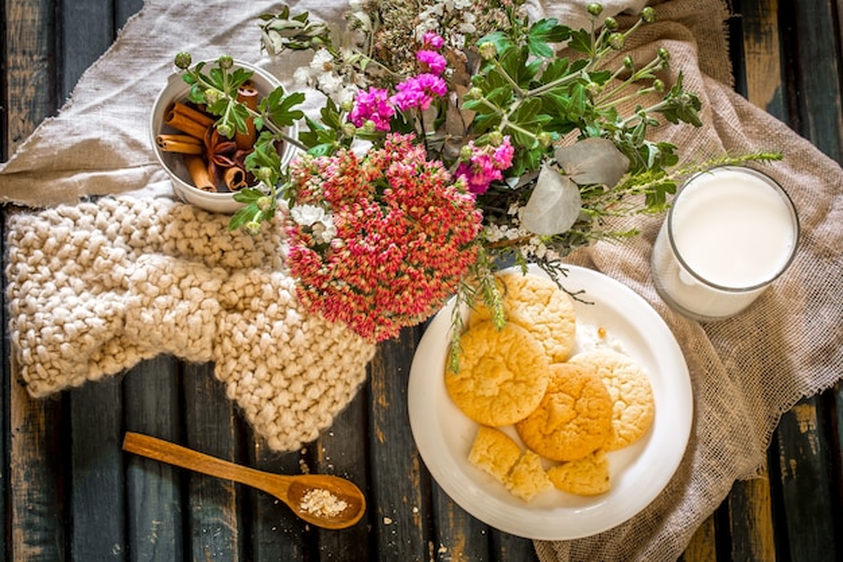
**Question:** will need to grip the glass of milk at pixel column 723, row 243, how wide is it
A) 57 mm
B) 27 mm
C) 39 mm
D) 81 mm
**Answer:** D) 81 mm

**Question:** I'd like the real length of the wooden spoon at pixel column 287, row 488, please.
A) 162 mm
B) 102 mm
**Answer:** A) 162 mm

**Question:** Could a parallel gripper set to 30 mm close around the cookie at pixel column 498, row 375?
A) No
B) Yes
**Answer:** A) No

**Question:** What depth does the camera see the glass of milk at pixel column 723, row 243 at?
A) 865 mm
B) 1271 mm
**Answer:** A) 865 mm

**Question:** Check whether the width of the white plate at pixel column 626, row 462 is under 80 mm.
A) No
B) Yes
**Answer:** A) No

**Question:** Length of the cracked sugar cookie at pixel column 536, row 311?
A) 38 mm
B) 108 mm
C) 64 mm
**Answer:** C) 64 mm

